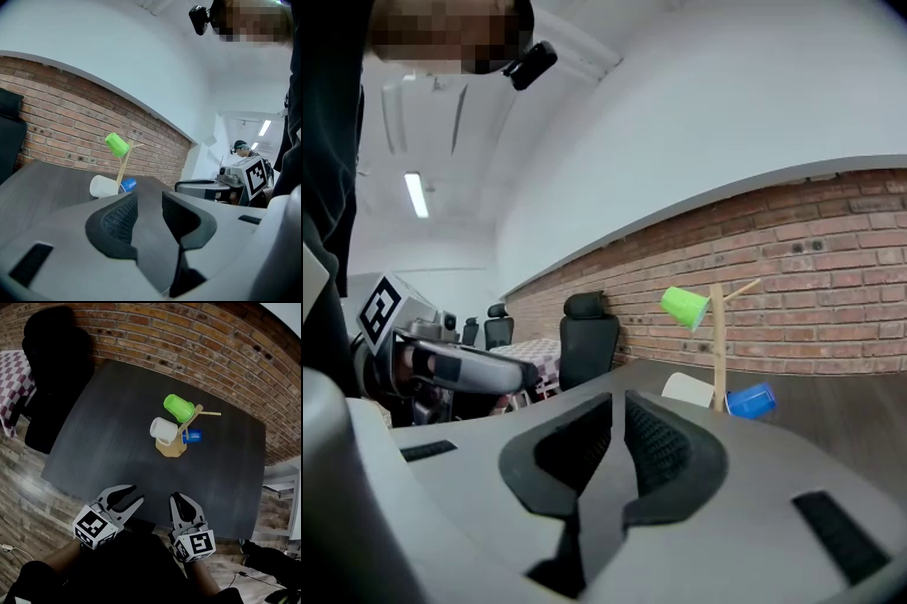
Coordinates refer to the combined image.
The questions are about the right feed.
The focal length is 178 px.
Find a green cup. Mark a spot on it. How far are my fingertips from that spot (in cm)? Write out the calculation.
Where the fingertips would meet: at (608, 389), depth ≈ 10.7 cm
Green cup: at (683, 306), depth ≈ 30.8 cm
Forward = object depth − fingertip depth = 30.8 − 10.7 = 20.1 cm
Right of the fingertips ≈ 12.0 cm
Down from the fingertips ≈ -5.1 cm
Straight-line distance = √(forward² + right² + down²) = √(20.1² + 12.0² + (-5.1)²) = 24.0 cm
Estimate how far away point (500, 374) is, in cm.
12.4
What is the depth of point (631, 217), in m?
0.782
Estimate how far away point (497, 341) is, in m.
2.003
